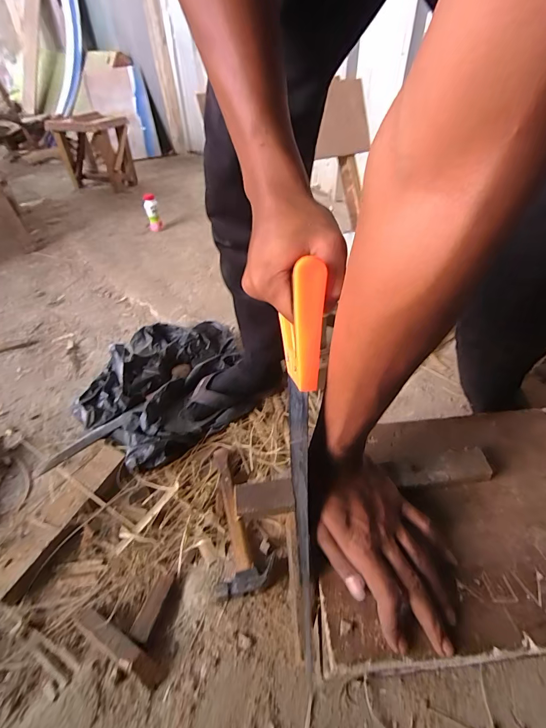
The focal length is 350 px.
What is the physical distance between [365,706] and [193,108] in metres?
2.659

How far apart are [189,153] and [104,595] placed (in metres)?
2.476

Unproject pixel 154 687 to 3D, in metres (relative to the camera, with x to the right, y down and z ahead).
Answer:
(-0.146, 0.398, 0.431)

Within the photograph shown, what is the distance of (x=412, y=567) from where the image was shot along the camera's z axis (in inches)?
11.43

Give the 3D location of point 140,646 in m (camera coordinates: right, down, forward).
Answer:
(-0.171, 0.366, 0.455)

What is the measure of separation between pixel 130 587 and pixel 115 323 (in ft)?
2.499

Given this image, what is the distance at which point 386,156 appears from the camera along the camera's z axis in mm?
161

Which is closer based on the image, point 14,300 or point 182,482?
point 182,482

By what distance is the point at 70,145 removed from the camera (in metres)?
1.894

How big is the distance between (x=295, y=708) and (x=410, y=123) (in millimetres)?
568

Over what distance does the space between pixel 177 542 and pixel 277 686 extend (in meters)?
0.239

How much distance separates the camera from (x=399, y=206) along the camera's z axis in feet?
0.538

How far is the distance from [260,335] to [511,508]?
0.470 meters

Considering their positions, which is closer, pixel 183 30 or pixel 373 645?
pixel 373 645

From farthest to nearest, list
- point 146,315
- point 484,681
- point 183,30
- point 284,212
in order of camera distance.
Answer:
point 183,30
point 146,315
point 484,681
point 284,212

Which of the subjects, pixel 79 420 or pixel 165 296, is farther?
pixel 165 296

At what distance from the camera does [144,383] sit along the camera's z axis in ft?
2.547

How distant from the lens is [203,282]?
118.1 cm

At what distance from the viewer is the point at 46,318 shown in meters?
1.092

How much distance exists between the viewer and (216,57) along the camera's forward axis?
26.3cm

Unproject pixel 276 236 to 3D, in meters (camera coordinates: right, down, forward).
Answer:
(0.003, -0.095, 0.262)

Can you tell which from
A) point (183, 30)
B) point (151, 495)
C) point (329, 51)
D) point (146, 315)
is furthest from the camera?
point (183, 30)

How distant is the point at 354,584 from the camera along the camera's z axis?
300 millimetres
